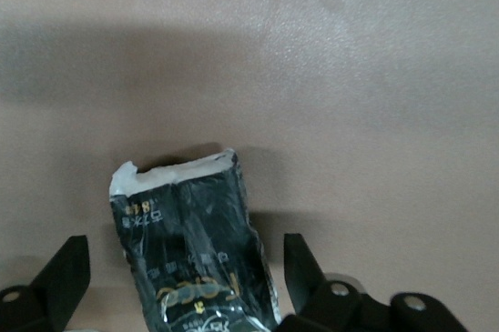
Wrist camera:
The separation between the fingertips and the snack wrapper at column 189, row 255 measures 0.039 m.
